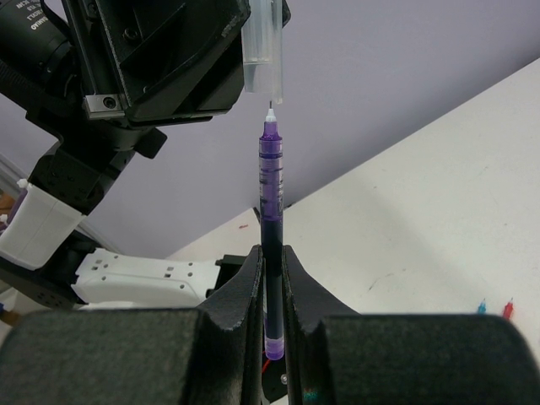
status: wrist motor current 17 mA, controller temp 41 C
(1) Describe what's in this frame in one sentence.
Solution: A wrist camera looks past two dark gripper fingers at a purple pen held tip-up, with a black robot arm holding a clear cap-like tube just above it and a pale table behind.
(2) Looking at this photo, what's the depth of point (437, 83)?
Solution: 69.5 cm.
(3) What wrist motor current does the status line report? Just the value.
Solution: 17 mA
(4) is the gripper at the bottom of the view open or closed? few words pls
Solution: Closed on the pen
(5) What depth would a depth sensor at the camera report for point (436, 103)?
Solution: 71.9 cm.
(6) From this vantage point, how far off is point (322, 198)?
Solution: 67.2 cm.
(7) What's the distance from my viewpoint to the purple pen at (270, 194)?
Solution: 13.3 cm.
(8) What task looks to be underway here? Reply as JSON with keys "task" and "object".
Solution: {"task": "putting on or taking off a cap", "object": "pen"}
